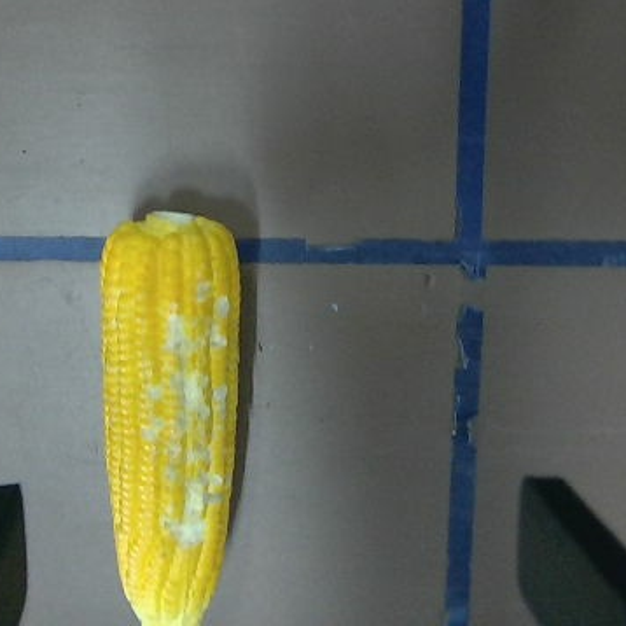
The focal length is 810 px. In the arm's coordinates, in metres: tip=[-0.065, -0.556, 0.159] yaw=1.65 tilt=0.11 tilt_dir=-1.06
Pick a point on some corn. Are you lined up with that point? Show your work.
Corn: pixel (168, 263)
Where the gripper would land: (276, 289)
Offset right in the image ≈ -0.036 m
Offset up in the image ≈ 0.021 m
Image right, in the arm's axes = (cos(yaw), sin(yaw)) = (cos(1.65), sin(1.65)) = (-0.079, 0.997)
Image up, in the arm's axes = (-sin(yaw), cos(yaw)) = (-0.997, -0.079)
Move = offset right × image right + offset up × image up = -0.036 × (-0.079, 0.997) + 0.021 × (-0.997, -0.079) = (-0.018, -0.038) m
Target = tip + move = (-0.065, -0.556) + (-0.018, -0.038) = (-0.083, -0.594) m
Distance to move = √((-0.018)² + (-0.038)²) = 0.042 m
Lined up (within 0.02 m)? 0.042 ≥ 0.02, so no
